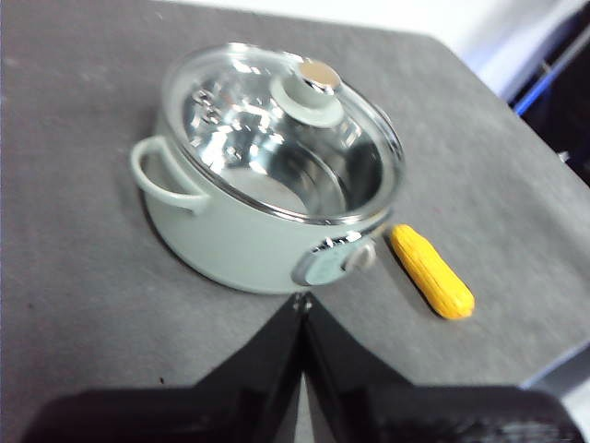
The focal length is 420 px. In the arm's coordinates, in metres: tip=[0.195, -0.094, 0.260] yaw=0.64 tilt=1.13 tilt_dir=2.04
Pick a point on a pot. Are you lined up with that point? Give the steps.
Pot: pixel (241, 250)
Spot straight below the gripper: below the picture
Error right in the picture ≈ 0.005 m
Error up in the picture ≈ 0.149 m
Picture right, in the arm's axes = (cos(yaw), sin(yaw)) = (cos(0.64), sin(0.64)) = (0.802, 0.597)
Picture up, in the arm's axes = (-sin(yaw), cos(yaw)) = (-0.597, 0.802)
Move = error right · picture right + error up · picture up = 0.005 · (0.802, 0.597) + 0.149 · (-0.597, 0.802) = (-0.085, 0.122) m
Goal = tip + move = (0.195, -0.094) + (-0.085, 0.122) = (0.110, 0.028) m
Length of the move = √((-0.085)² + 0.122²) = 0.149 m
Lined up (within 0.02 m)? 0.149 ≥ 0.02, so no
